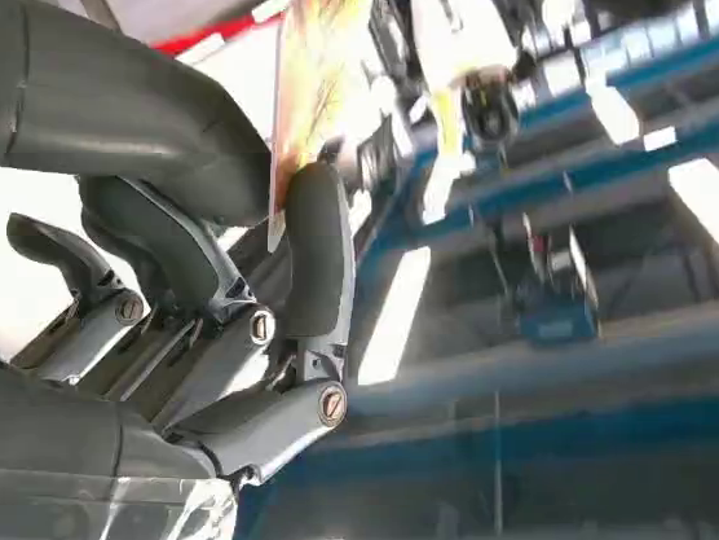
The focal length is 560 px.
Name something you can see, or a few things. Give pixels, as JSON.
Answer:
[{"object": "card", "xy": [321, 57]}]

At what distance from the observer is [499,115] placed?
2.081m

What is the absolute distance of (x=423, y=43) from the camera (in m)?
1.848

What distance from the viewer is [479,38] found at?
6.002 feet

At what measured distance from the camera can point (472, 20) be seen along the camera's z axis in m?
1.805

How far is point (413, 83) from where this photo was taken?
1992 millimetres

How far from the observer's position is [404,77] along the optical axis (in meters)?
1.994
